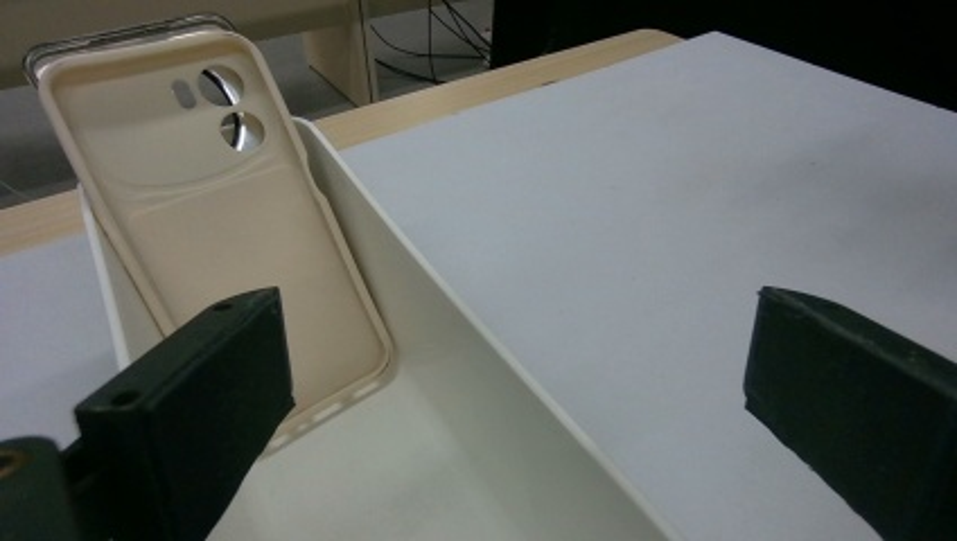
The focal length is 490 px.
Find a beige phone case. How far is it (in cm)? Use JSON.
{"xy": [168, 113], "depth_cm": 20.2}
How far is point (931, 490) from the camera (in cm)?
6.1
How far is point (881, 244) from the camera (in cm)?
33.3
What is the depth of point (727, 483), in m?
0.21
